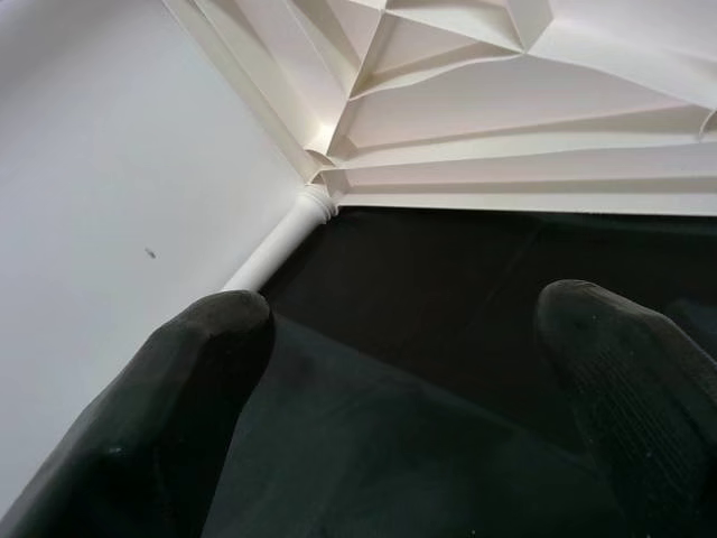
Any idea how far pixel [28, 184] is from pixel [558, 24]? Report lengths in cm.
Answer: The distance is about 46.0 centimetres.
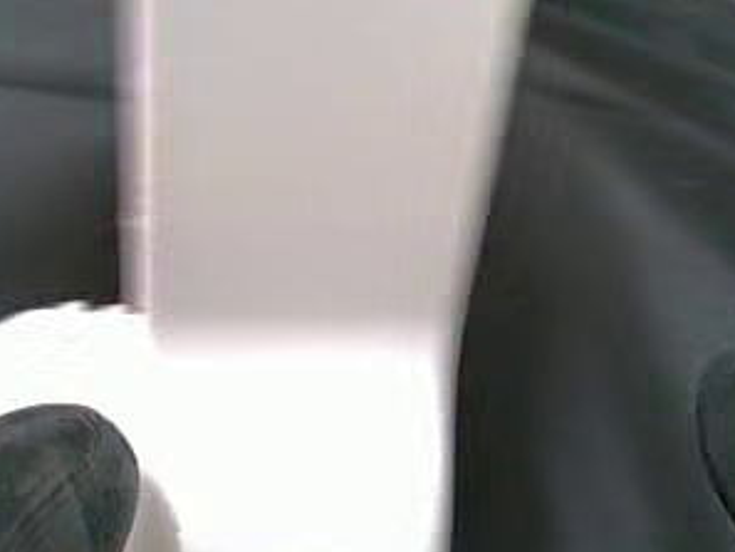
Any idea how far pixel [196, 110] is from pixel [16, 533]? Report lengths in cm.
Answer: The distance is about 5.4 centimetres.
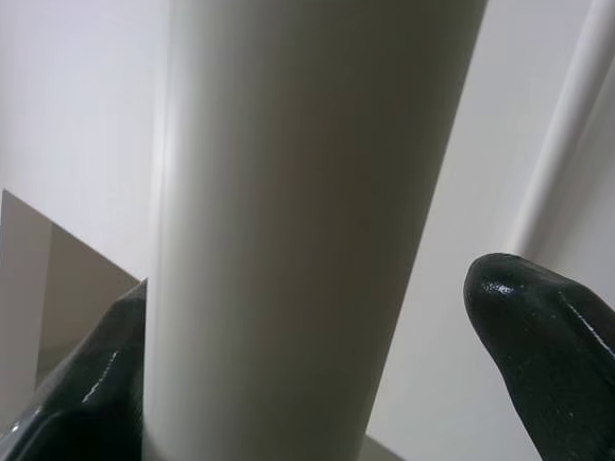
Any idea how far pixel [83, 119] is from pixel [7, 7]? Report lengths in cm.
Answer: The distance is about 26.2 centimetres.
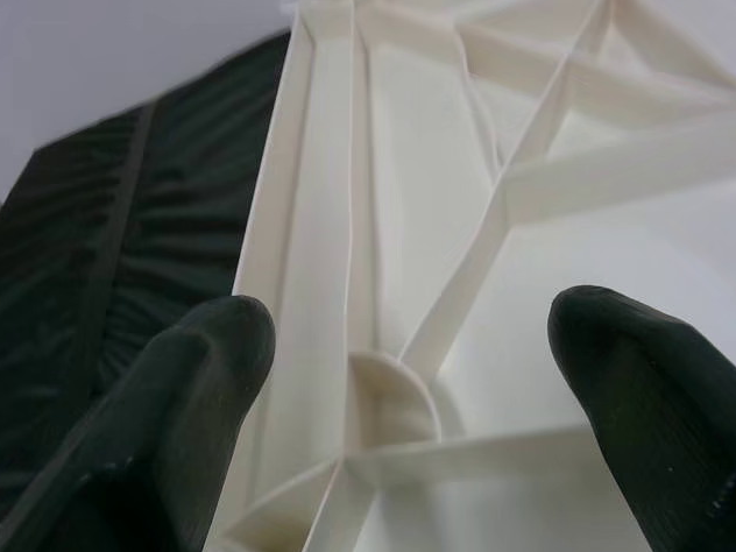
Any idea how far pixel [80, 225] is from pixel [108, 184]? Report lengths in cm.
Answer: The distance is about 5.9 centimetres.
